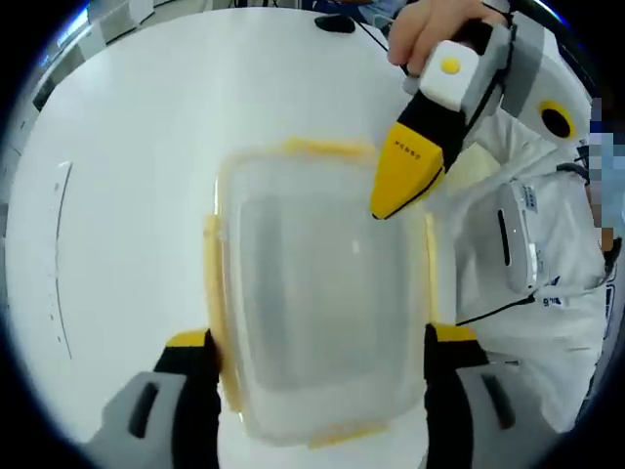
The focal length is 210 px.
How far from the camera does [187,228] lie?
6.46 inches

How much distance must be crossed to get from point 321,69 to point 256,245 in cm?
26.5

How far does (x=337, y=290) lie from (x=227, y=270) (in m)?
0.103

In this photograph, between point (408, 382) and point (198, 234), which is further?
point (408, 382)

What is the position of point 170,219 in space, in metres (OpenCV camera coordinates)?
(-0.141, -0.014, 0.160)

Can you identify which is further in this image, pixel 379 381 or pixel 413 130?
pixel 379 381

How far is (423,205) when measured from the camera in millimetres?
231

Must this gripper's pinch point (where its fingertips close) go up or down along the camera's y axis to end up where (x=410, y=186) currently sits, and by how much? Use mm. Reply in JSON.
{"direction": "up", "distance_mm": 73}

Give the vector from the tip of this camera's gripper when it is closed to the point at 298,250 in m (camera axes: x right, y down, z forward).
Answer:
(-0.015, -0.035, 0.062)

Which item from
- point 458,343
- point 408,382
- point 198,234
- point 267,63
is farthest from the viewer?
point 267,63

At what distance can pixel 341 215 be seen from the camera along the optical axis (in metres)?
0.202

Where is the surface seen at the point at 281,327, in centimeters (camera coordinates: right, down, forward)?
(-3.2, 8.5, 17.1)

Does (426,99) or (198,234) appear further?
(198,234)

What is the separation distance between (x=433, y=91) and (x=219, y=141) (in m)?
0.198

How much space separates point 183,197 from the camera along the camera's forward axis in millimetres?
166

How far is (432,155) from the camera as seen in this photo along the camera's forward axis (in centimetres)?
7.5

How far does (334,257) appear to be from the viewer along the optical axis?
193mm

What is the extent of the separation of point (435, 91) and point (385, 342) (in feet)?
0.725

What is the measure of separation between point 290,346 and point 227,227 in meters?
0.124

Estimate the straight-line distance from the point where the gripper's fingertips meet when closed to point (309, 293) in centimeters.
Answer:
5.8

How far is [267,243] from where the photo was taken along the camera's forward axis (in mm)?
180

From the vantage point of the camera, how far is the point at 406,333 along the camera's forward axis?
0.652 feet

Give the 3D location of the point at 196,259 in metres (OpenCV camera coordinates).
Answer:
(-0.109, 0.023, 0.162)

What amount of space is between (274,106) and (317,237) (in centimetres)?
16.2

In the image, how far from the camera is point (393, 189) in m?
0.094

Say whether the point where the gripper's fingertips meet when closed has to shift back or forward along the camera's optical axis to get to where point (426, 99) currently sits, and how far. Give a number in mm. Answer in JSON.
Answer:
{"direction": "back", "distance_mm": 55}

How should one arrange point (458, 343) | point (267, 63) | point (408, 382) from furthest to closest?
point (267, 63) > point (408, 382) > point (458, 343)
